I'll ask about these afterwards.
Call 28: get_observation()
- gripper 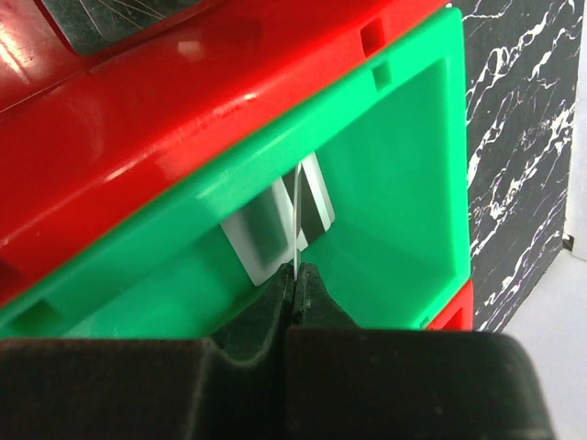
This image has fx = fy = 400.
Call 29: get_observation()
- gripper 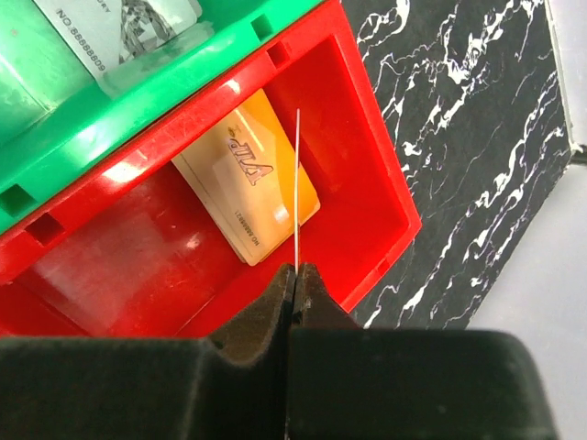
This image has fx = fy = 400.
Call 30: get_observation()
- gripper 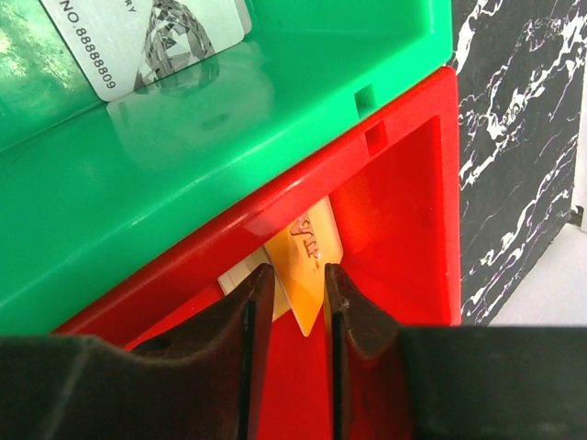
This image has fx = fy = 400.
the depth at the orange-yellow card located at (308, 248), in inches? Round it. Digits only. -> 7
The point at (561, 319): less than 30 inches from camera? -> Yep
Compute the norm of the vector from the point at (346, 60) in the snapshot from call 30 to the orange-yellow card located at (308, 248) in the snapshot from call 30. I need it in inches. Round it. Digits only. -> 3
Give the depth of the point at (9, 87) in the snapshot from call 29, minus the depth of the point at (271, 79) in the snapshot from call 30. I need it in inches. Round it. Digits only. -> 2
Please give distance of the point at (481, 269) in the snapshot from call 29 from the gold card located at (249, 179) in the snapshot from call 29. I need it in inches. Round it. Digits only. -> 12
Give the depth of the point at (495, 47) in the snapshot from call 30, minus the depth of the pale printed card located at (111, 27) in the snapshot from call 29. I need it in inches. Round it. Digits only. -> 3
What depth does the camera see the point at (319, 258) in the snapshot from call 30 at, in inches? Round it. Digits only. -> 7
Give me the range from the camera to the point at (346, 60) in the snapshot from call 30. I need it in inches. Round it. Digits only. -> 4
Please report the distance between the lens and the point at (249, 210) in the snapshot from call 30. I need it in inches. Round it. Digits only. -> 3
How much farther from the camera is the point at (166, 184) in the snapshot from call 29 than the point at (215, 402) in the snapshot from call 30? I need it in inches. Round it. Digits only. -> 5
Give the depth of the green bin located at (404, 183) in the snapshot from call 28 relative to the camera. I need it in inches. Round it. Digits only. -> 6
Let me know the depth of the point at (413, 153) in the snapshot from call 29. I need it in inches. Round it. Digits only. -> 12
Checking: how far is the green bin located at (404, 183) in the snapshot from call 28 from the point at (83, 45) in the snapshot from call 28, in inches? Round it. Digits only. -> 5
